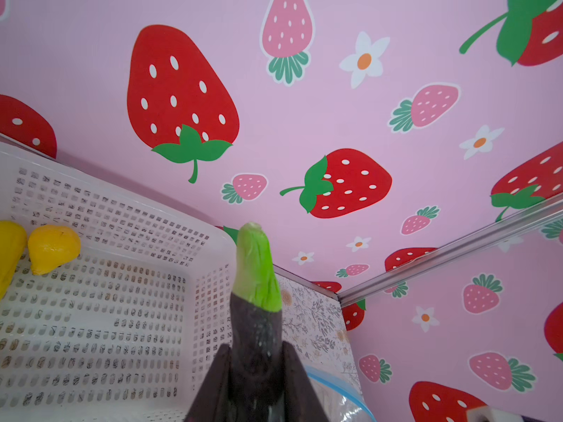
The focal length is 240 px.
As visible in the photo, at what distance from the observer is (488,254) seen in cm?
63.9

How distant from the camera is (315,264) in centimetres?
69.2

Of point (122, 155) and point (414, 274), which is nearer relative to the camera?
point (122, 155)

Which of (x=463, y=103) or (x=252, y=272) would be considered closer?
(x=252, y=272)

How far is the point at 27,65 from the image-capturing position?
285mm

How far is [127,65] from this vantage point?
30.7 cm

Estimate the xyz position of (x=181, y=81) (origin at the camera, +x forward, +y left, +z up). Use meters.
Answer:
(0.330, 0.144, 0.173)

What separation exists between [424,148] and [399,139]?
57mm

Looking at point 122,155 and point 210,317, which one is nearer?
point 210,317

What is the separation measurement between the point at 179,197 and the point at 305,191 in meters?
0.260

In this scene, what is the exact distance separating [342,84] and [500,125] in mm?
295

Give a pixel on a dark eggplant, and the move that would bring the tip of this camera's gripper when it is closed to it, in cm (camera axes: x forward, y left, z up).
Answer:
[256, 329], offset (-1.7, -0.3, 1.9)

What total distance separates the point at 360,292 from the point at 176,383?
2.087 ft

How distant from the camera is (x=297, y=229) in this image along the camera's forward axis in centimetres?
57.9

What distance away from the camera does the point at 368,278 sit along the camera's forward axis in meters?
0.786

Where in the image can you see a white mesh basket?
(93, 204)

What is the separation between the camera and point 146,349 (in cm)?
31.4

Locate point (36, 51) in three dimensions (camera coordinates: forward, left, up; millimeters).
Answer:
(278, 313, 192)

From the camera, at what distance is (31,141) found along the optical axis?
346 mm
